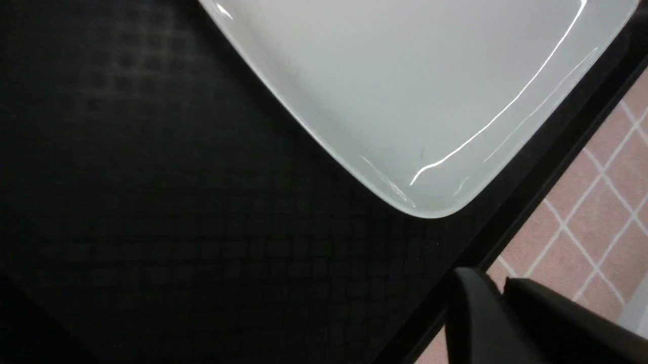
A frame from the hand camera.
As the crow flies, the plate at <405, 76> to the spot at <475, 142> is 5.4 cm.
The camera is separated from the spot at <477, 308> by 9.4 cm.
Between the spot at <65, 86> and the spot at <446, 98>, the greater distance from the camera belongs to the spot at <446, 98>.
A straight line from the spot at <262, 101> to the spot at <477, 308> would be 15.5 cm long.
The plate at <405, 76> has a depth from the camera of 24.7 cm.
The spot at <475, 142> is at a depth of 25.7 cm.
